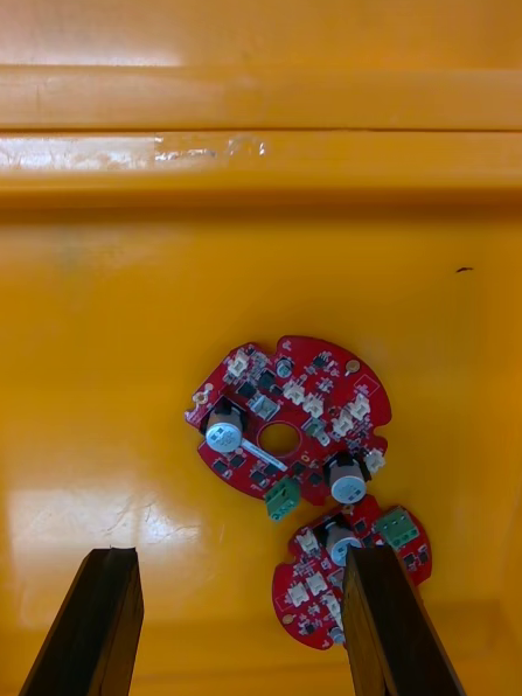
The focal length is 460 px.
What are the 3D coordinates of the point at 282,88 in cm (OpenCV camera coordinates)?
(0.6, -7.0, 12.3)

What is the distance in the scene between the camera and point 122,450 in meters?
0.220

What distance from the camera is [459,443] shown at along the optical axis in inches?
9.37

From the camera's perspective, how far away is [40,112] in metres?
0.119

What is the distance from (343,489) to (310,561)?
53 mm

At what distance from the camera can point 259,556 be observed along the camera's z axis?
0.247 metres

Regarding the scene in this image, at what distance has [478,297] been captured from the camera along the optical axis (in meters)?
0.215

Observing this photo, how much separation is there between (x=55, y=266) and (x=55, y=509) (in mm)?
122

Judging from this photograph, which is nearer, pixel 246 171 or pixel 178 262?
pixel 246 171

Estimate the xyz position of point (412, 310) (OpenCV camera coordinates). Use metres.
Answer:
(0.070, -0.018, 0.214)

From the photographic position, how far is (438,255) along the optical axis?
20.7 centimetres

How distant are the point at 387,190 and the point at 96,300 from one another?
0.416 ft

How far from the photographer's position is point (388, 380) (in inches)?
8.79

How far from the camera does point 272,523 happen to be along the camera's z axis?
241 millimetres

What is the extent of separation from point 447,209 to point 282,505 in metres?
0.153

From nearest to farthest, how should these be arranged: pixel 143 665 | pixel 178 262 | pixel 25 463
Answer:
pixel 178 262 < pixel 25 463 < pixel 143 665

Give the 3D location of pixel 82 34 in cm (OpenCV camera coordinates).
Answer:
(-6.7, -11.8, 16.8)

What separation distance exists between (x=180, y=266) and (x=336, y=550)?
15.1cm

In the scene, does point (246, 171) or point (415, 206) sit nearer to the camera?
point (246, 171)

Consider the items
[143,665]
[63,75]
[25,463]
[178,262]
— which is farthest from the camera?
[143,665]

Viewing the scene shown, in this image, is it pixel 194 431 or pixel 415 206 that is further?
pixel 194 431

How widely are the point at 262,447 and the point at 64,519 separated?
0.108 meters

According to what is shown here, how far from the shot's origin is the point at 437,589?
0.266 meters
